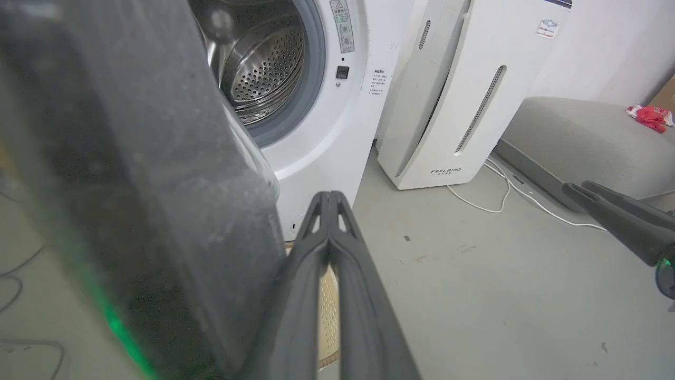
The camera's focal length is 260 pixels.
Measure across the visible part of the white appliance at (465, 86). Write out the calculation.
Actual size ≈ 41.3 cm
Endpoints: (407, 62), (517, 108)
Size in pixels = √((517 - 407)² + (108 - 62)²) = 119 px
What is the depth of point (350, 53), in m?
0.454
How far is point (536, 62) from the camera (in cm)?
76.3
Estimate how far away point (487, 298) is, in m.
0.709
